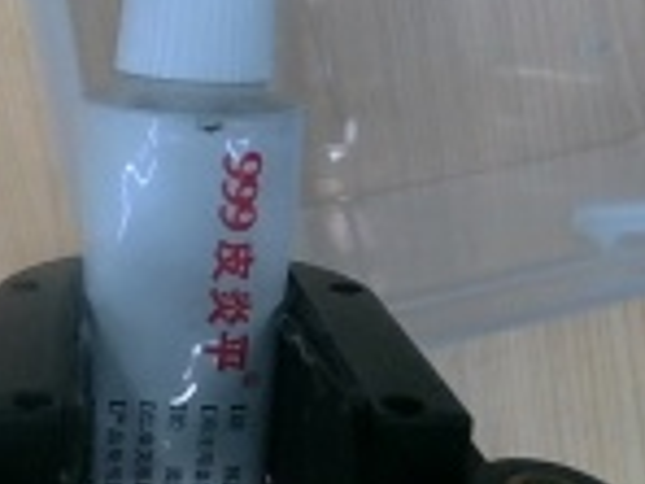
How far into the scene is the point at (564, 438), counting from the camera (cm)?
About 29.5 centimeters

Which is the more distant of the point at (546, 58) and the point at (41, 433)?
The point at (546, 58)

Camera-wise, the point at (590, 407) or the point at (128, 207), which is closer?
The point at (128, 207)

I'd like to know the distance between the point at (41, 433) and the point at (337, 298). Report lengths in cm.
About 3.6 centimeters

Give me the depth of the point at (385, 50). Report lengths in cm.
About 25.7 centimeters

